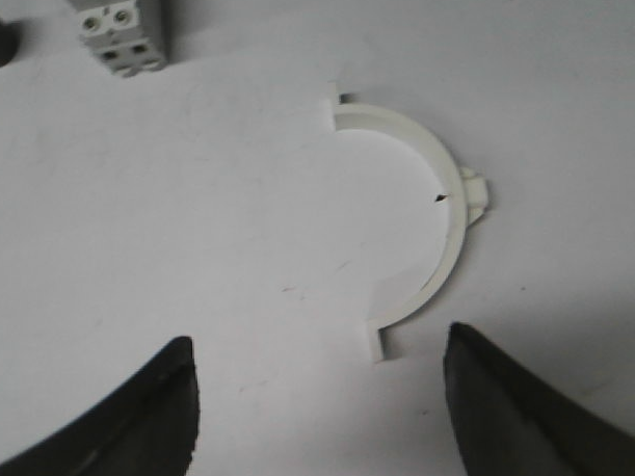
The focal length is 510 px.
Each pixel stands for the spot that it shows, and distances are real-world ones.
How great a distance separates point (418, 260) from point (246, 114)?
0.134m

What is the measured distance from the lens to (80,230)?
0.998ft

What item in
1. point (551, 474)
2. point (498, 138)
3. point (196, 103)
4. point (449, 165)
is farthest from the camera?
point (196, 103)

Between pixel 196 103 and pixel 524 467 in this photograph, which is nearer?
pixel 524 467

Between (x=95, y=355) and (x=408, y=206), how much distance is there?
0.636ft

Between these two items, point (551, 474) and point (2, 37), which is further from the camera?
point (2, 37)

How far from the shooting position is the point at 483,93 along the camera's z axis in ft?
0.969

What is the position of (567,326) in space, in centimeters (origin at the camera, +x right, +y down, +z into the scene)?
(12.8, 4.5, 26.5)

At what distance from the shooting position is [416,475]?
259 mm

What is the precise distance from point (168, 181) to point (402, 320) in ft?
0.519

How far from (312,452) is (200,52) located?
0.243 m

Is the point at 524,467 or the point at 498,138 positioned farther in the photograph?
the point at 498,138

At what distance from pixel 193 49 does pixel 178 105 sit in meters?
0.039

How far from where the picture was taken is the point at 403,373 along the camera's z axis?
269 millimetres

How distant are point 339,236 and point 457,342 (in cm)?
18.3

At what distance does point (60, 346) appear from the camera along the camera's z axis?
0.955ft

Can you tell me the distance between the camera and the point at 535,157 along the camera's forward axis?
0.285m

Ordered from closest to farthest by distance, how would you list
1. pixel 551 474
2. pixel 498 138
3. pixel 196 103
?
pixel 551 474 → pixel 498 138 → pixel 196 103

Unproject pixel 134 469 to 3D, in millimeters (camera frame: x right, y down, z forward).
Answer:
(-28, 35, 79)

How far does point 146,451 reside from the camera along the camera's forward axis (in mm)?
84

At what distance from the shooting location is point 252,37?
0.319 metres

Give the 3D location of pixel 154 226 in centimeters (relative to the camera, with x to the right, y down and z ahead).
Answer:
(-9.6, -0.7, 30.0)

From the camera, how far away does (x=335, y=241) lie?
287mm
